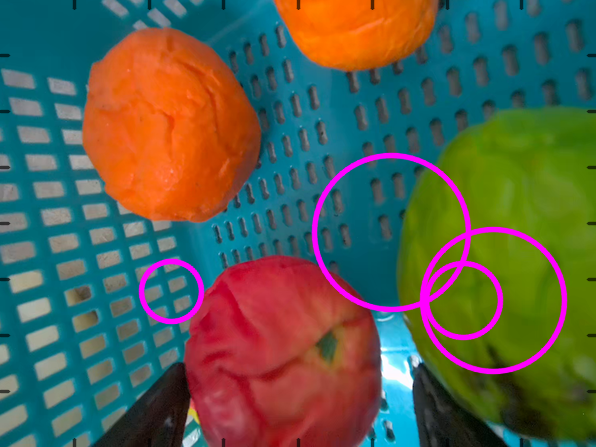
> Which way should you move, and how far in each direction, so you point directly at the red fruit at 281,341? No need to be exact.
0 inches to the left and 1 inch up to line up with the red fruit at 281,341.
